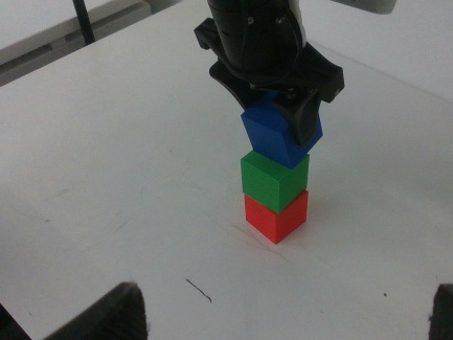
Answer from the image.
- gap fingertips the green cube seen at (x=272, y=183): 34 centimetres.
